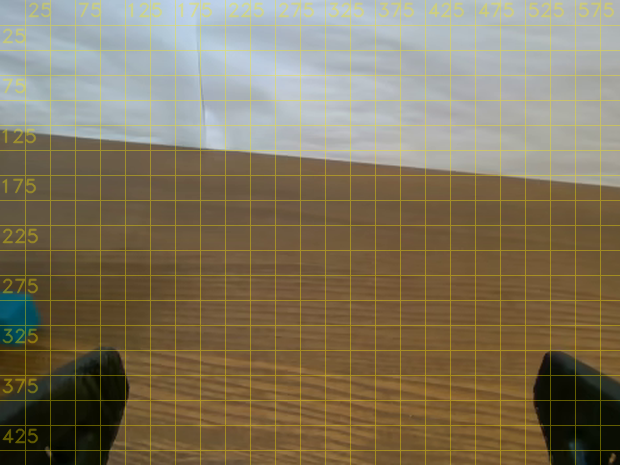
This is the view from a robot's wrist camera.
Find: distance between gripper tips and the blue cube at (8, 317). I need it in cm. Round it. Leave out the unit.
30
